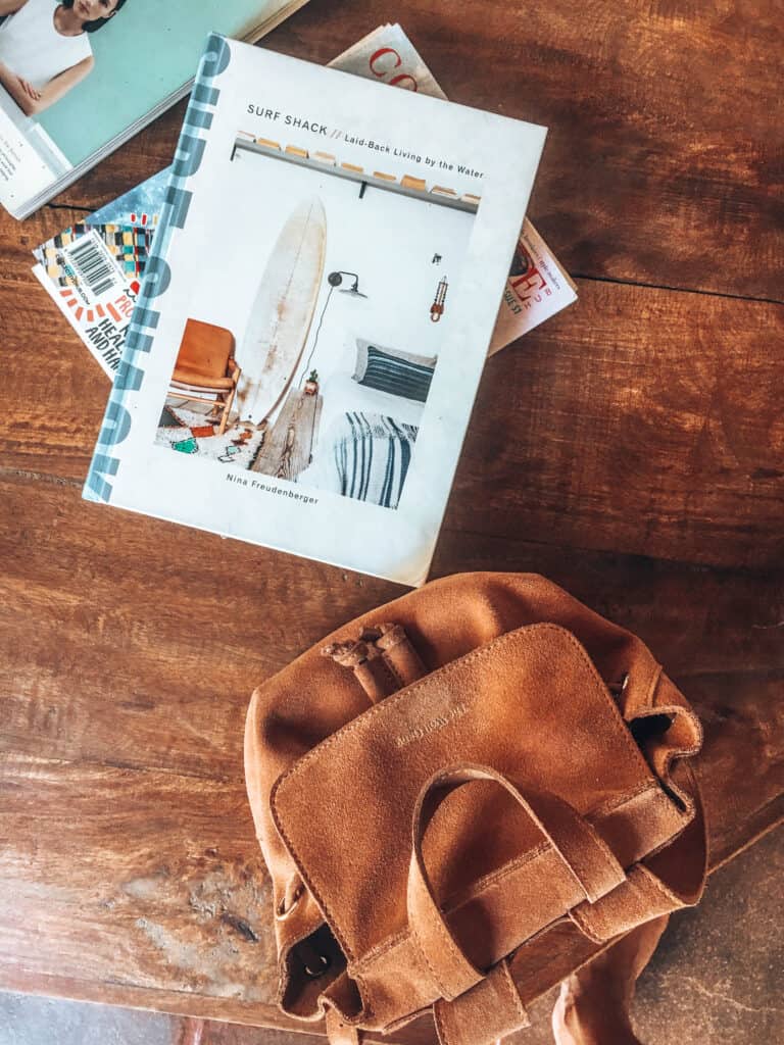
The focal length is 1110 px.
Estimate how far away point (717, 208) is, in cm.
62.6
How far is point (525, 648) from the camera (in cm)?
57.1
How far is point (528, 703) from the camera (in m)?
0.569
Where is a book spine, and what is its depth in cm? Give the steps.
Pixel: (158, 270)
Opposite edges: (95, 496), (221, 37)
Size in pixels = sqrt((221 - 95)**2 + (496 - 37)**2) = 476 px
Physical size ~ 26.0 cm
Depth = focal length * physical size / size in pixels = 1110 * 26.0 / 476 = 60.6 cm
